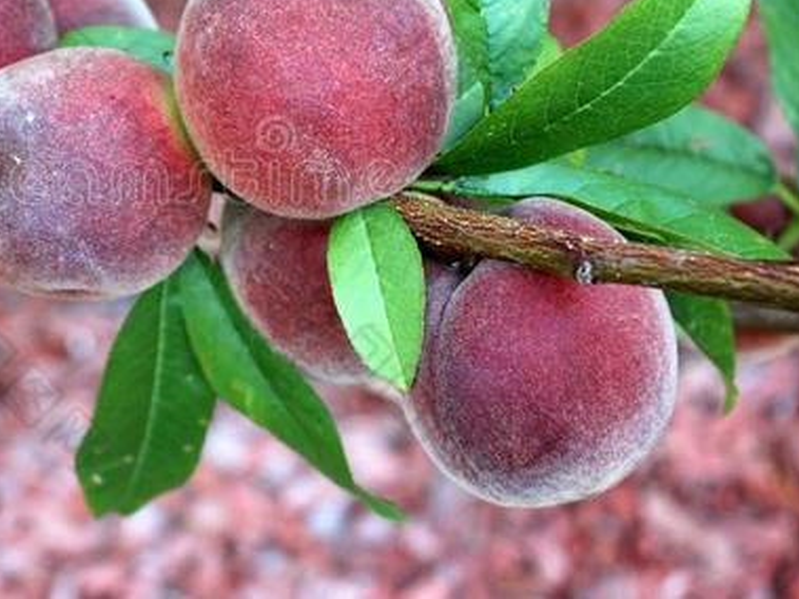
(1) What's the depth to the green leaf at x=627, y=205? Measure in inches.
Solution: ~19 inches
(2) Between the ripe peach at x=315, y=68 and the green leaf at x=627, y=205, what's the distance? Measure in inches.
Solution: ~3 inches
(3) Where along the depth axis is the ripe peach at x=315, y=68, counting from the camera? Measure in inches.
Solution: ~19 inches
(4) Distance, the spot at pixel x=566, y=437 to the cluster of peach at x=152, y=155? Measure in inches.
Solution: ~4 inches
(5) If you stretched a string from the spot at pixel x=7, y=222 straight to the spot at pixel x=466, y=287, how long would it be? Measure in inches.
Solution: ~4 inches
